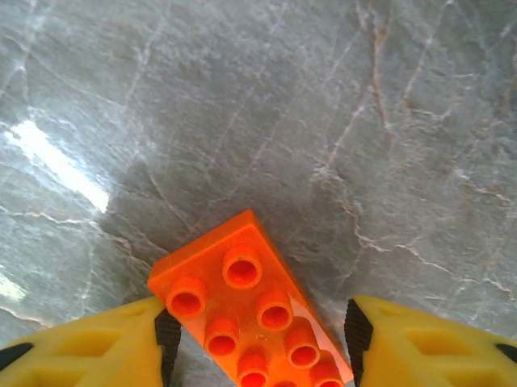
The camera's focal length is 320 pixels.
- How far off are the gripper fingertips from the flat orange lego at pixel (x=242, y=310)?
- Approx. 1.2 centimeters.
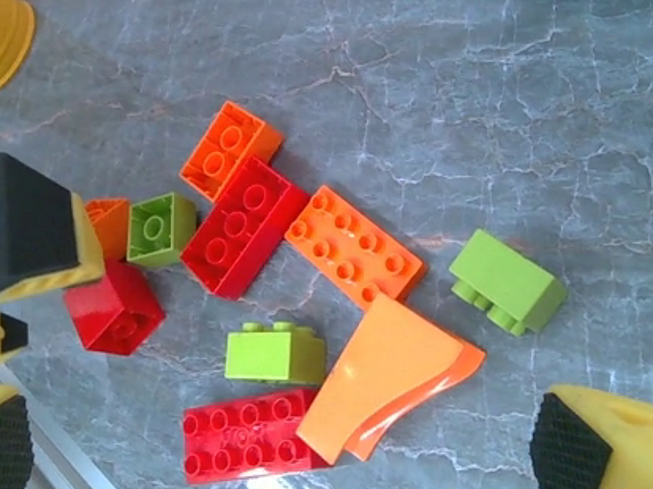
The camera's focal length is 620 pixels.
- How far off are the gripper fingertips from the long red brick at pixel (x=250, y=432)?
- Approx. 18.1 centimeters.
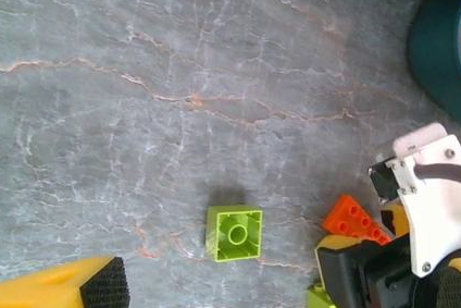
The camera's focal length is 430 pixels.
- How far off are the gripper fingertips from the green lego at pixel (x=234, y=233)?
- Approx. 19.8 centimeters.
